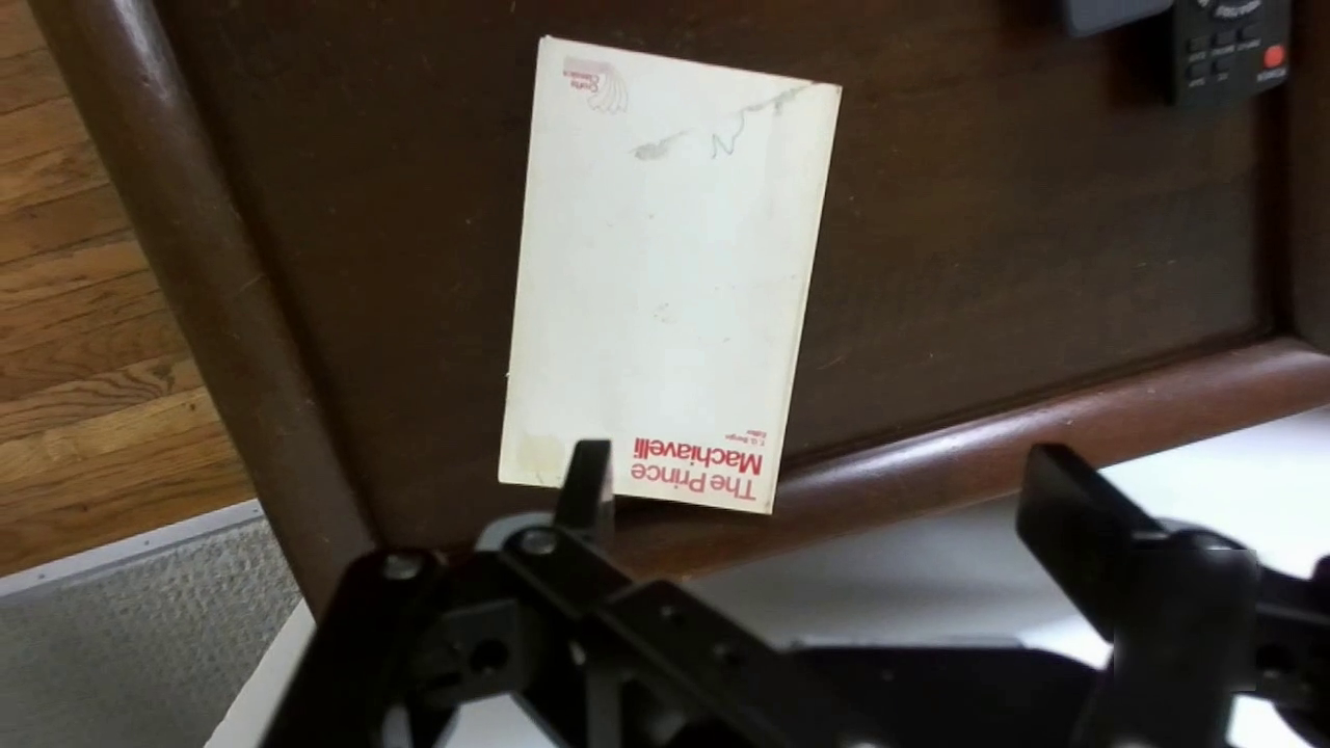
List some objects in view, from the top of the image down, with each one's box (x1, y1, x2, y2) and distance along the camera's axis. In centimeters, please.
- black remote control: [1171, 0, 1291, 106], 31.1 cm
- white paperback book: [499, 37, 841, 513], 32.7 cm

